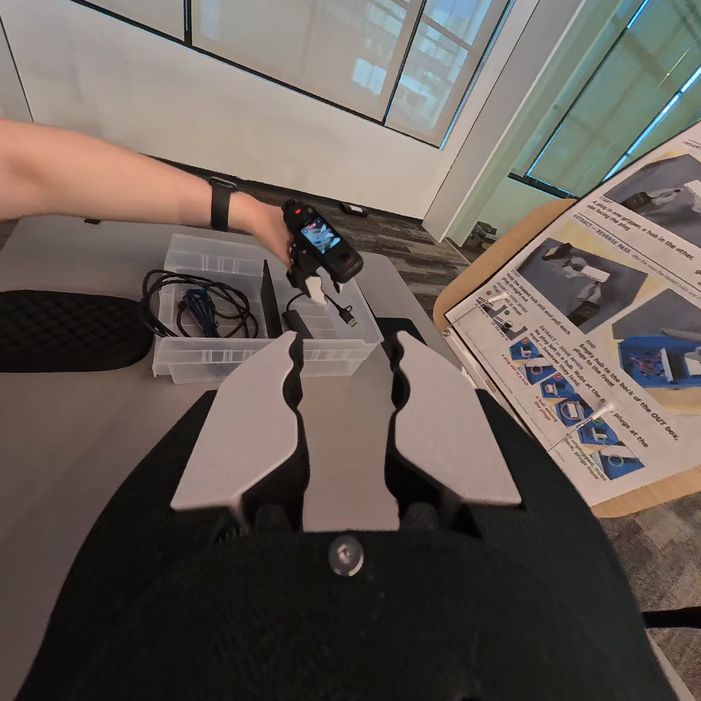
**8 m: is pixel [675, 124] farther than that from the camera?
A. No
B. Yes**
A

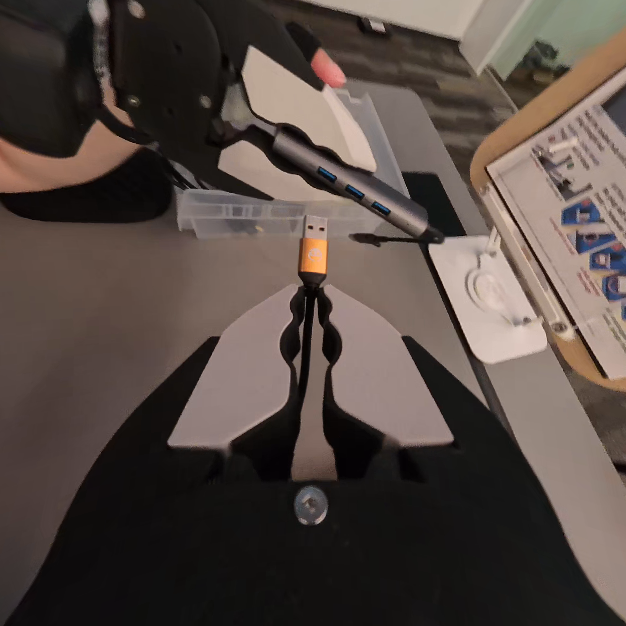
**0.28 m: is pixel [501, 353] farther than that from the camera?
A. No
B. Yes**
B

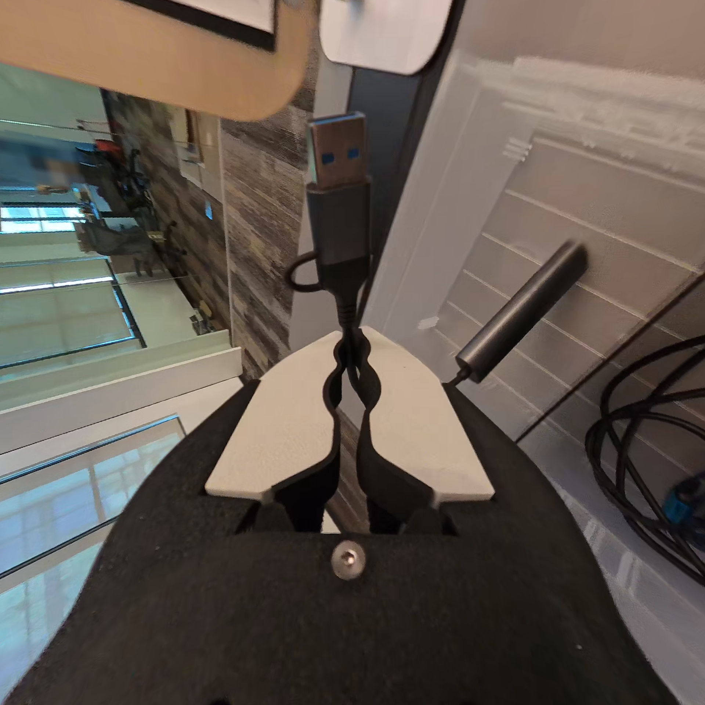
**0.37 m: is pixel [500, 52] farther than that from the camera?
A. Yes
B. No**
B

